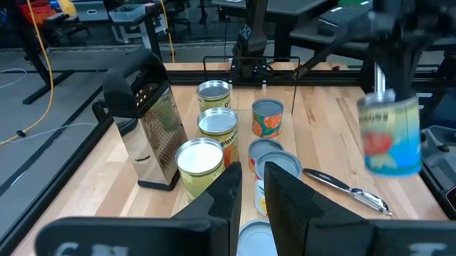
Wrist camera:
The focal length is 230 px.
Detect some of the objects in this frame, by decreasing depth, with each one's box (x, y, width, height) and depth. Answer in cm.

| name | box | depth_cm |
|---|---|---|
| gray plastic bin | [109, 4, 36, 19] | 172.8 |
| orange fruit can | [252, 99, 32, 39] | 45.8 |
| yellow pineapple can | [197, 80, 34, 32] | 45.1 |
| orange fruit can | [249, 138, 35, 34] | 43.0 |
| yellow pineapple can | [197, 107, 42, 61] | 37.3 |
| metal box grater | [103, 49, 84, 141] | 35.5 |
| yellow pineapple can | [254, 150, 48, 66] | 32.8 |
| yellow pineapple can | [175, 138, 49, 64] | 31.8 |

